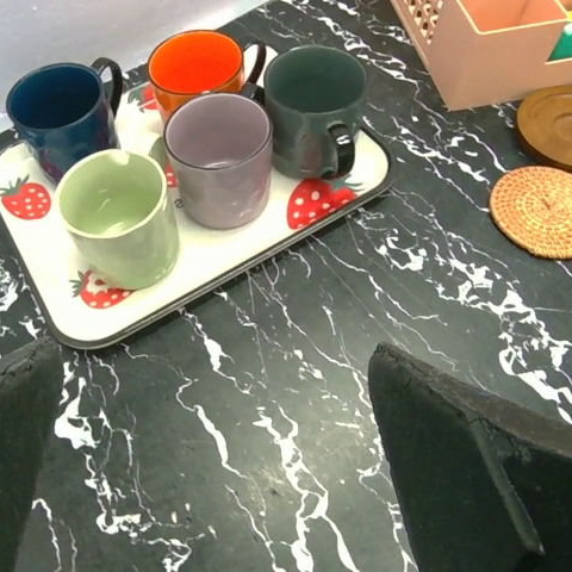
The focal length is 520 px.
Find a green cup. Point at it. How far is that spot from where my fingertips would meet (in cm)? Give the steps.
Where the fingertips would meet: at (213, 352), depth ≈ 14.9 cm
Green cup: at (117, 209), depth ≈ 44.1 cm
Forward = object depth - fingertip depth = 44.1 - 14.9 = 29.2 cm
Right of the fingertips ≈ -8.7 cm
Down from the fingertips ≈ -8.8 cm
Straight-line distance = √(forward² + right² + down²) = √(29.2² + (-8.7)² + (-8.8)²) = 31.7 cm
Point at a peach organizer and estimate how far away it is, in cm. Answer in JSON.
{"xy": [485, 41], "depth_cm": 45.8}
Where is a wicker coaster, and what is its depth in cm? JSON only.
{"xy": [548, 209], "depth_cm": 45.5}
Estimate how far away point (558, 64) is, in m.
0.493
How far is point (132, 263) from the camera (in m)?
0.411
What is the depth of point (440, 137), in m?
0.511
